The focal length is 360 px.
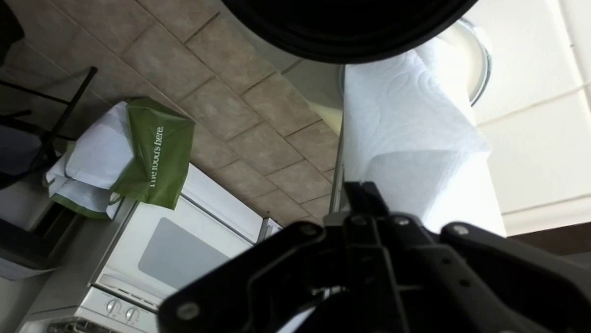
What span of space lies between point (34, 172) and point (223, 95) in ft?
2.669

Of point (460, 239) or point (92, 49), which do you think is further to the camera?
point (92, 49)

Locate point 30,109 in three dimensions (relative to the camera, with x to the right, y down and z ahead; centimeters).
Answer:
(-143.1, -30.8, 193.1)

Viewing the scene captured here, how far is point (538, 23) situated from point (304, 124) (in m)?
1.427

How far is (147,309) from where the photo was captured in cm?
157.5

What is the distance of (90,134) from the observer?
1.581 meters

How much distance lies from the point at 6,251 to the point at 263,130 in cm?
121.6

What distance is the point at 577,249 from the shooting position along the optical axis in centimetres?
202.2

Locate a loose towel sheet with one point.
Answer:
(398,112)

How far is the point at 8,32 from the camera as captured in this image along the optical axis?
58.10 inches

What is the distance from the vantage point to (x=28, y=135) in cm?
144.2

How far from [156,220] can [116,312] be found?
0.436 metres

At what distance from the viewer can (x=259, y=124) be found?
1735 millimetres

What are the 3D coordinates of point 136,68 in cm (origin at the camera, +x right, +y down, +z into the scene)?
(-71.4, -43.8, 160.8)

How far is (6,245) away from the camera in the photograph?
1506 millimetres

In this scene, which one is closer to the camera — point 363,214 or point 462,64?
point 363,214

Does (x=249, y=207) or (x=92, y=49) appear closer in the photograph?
(x=92, y=49)

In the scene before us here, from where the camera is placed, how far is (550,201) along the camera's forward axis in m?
0.404
